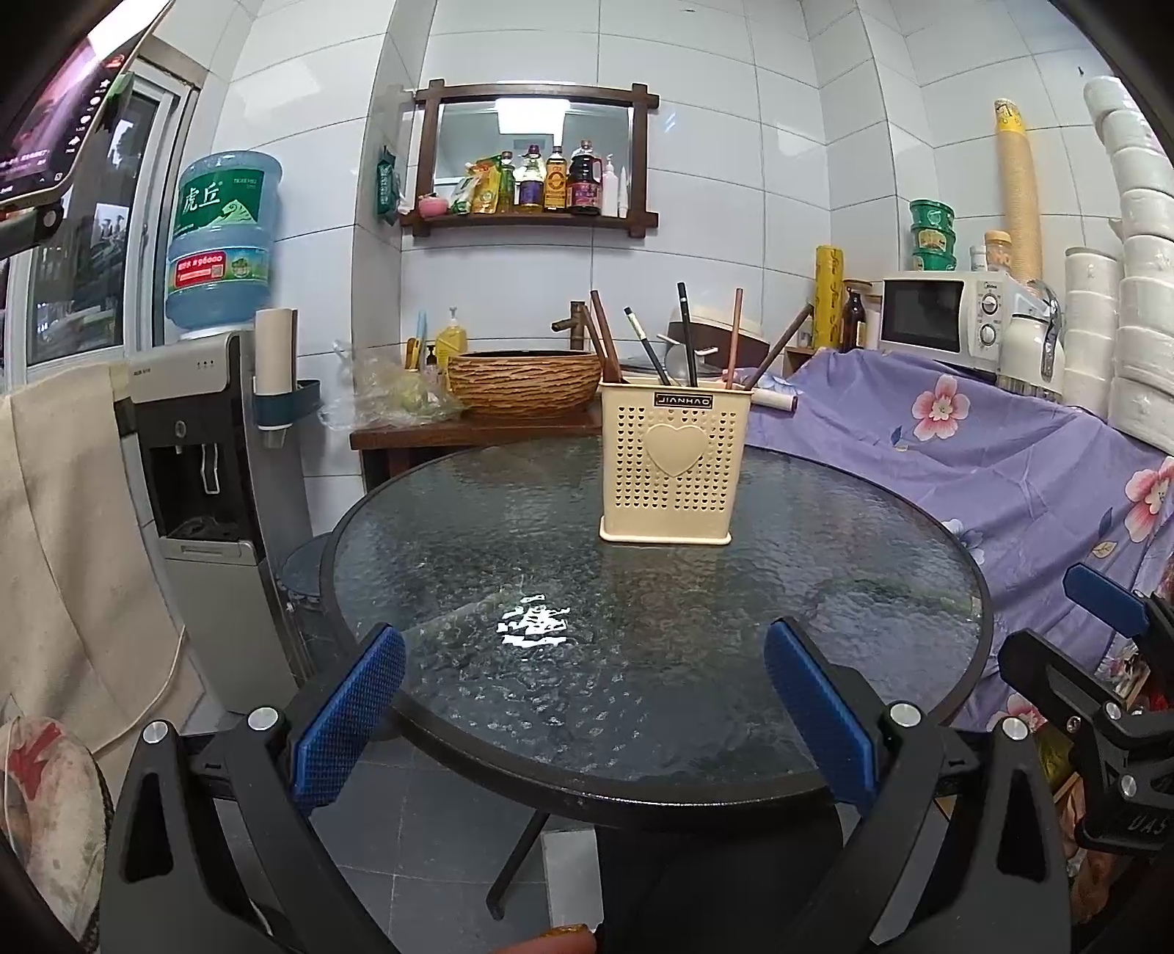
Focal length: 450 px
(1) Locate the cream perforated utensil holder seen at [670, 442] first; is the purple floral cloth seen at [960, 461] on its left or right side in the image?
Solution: Right
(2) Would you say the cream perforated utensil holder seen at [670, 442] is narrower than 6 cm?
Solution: No
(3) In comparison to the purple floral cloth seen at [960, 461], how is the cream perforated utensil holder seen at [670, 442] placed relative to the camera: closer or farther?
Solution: Closer
